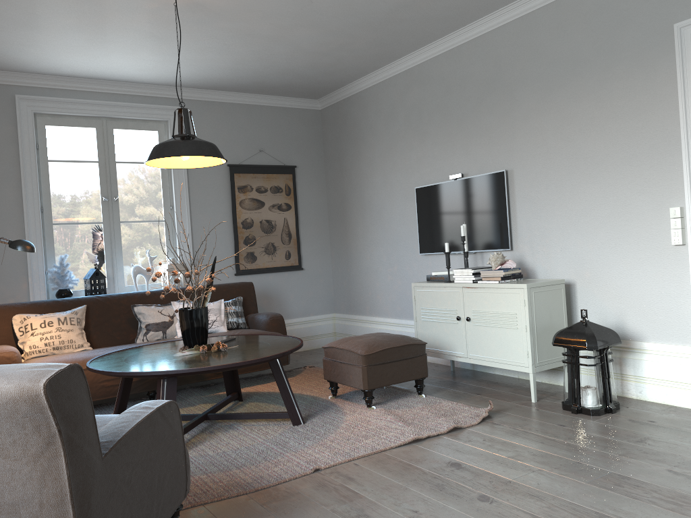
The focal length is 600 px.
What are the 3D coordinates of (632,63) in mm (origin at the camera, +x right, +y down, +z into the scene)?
(1754, -1169, 3655)

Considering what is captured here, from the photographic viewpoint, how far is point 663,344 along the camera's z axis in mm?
3590

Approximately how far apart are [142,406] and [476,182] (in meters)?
3.36

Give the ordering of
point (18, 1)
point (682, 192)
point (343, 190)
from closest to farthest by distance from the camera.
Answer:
point (682, 192) → point (18, 1) → point (343, 190)

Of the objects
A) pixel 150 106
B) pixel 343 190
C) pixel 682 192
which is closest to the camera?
pixel 682 192

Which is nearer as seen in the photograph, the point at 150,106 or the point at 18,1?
the point at 18,1

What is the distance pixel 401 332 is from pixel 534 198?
195cm

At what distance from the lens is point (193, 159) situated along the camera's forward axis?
395 centimetres

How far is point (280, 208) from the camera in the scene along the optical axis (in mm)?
6377

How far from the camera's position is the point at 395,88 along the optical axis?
220 inches

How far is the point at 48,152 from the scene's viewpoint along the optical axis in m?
5.26

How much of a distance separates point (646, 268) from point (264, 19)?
3056mm

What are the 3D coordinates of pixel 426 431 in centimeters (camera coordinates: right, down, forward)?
(45, 98, 331)

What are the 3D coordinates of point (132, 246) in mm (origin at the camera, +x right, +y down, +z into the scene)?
(-1999, -81, 5619)

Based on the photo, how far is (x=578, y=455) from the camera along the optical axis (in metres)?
2.84

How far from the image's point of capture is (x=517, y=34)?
4371 millimetres

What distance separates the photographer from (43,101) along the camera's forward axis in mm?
5187

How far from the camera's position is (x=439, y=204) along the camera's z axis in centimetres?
513

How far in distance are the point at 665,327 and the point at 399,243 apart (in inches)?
102

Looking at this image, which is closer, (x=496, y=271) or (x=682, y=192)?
(x=682, y=192)

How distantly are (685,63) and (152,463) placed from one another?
3.40 meters

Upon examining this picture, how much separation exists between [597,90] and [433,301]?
72.6 inches

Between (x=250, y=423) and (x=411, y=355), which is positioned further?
(x=411, y=355)
